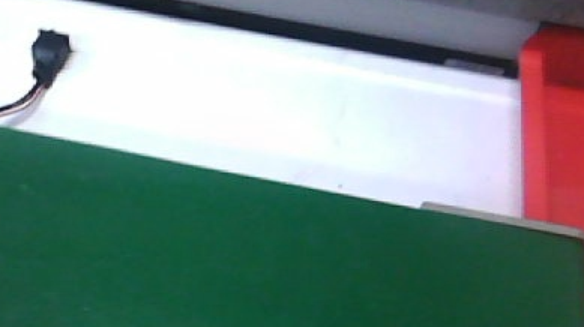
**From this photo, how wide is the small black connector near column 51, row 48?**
2.2 centimetres.

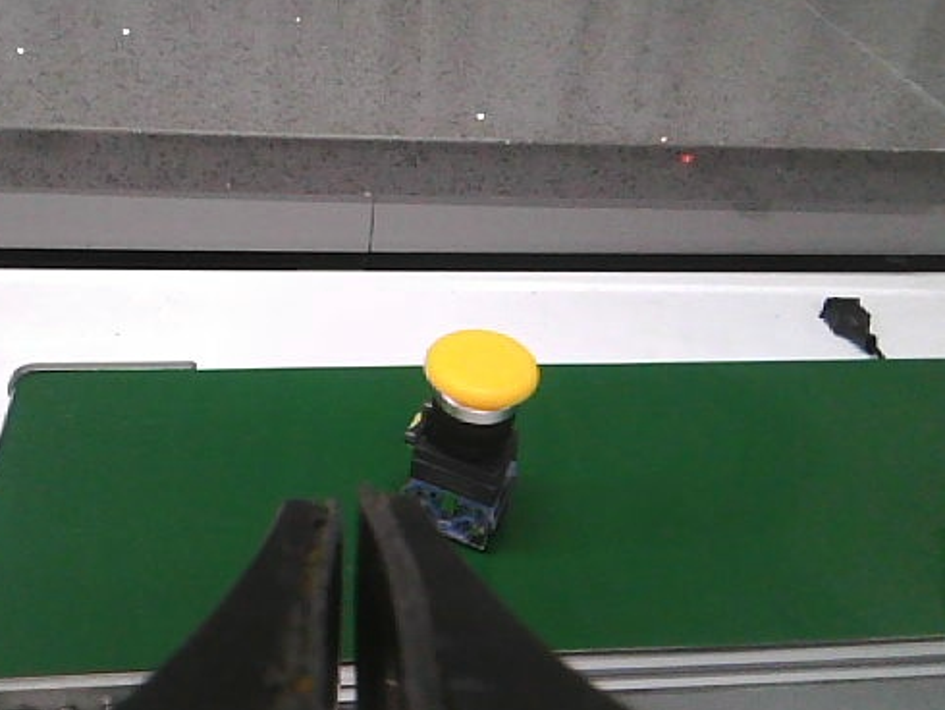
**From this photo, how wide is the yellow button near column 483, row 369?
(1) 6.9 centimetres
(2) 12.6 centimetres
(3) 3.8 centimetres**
3

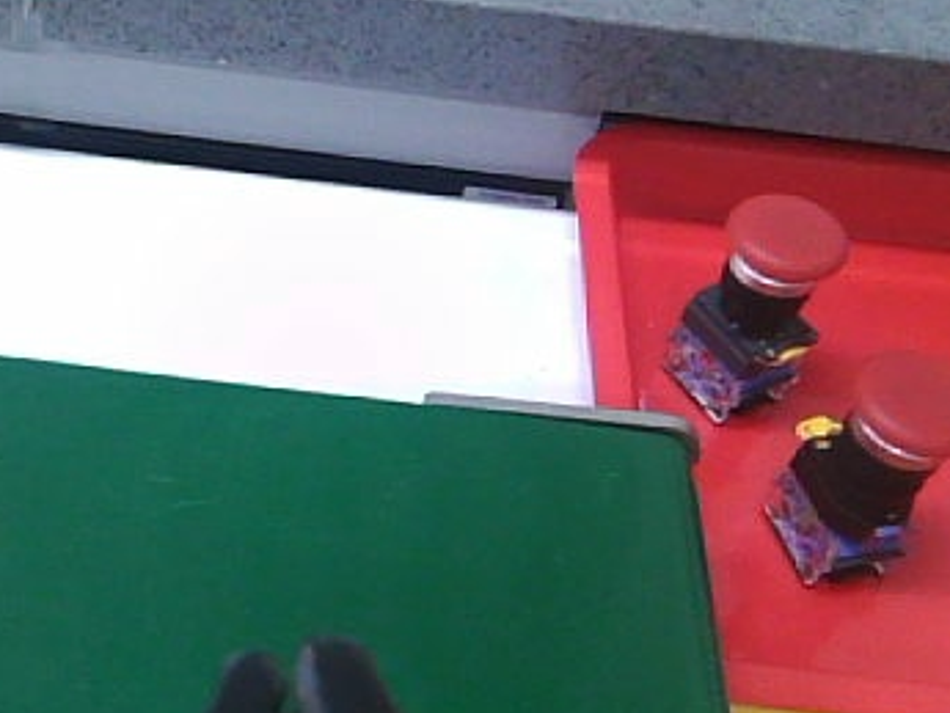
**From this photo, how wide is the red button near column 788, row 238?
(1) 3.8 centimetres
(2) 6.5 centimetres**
1

